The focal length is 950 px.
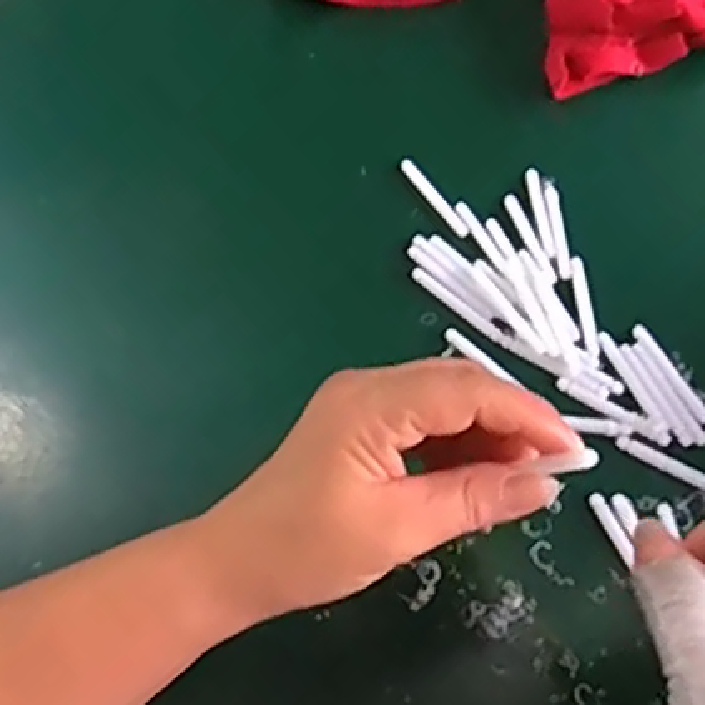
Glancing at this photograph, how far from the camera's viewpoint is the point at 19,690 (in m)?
0.34

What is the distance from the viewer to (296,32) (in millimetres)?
606

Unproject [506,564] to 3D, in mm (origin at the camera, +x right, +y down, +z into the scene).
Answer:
(69, 94, 422)

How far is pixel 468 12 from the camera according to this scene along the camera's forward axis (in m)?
0.60

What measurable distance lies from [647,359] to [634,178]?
12.3 centimetres

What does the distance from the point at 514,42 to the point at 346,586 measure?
0.38 metres

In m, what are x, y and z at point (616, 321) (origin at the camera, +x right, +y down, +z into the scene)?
(0.135, -0.016, 0.482)

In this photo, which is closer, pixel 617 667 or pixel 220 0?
pixel 617 667

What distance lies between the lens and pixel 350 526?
12.65 inches

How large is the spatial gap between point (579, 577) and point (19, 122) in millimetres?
420

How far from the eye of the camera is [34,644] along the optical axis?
1.132 feet

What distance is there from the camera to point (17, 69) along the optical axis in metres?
0.59

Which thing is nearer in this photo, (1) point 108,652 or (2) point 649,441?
(1) point 108,652

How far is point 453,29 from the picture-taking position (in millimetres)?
597

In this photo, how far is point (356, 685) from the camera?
40.1 cm

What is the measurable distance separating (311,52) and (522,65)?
0.434ft

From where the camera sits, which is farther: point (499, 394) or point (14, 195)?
point (14, 195)

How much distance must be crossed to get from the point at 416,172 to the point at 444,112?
57 millimetres

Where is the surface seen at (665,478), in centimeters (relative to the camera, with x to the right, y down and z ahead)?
(14.6, 5.8, 44.0)

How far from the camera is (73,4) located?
24.17 inches

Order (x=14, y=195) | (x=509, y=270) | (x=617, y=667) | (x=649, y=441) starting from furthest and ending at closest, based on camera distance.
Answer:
(x=14, y=195) > (x=509, y=270) > (x=649, y=441) > (x=617, y=667)

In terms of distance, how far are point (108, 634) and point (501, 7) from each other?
448mm

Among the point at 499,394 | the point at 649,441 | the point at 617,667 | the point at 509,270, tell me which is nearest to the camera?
the point at 499,394
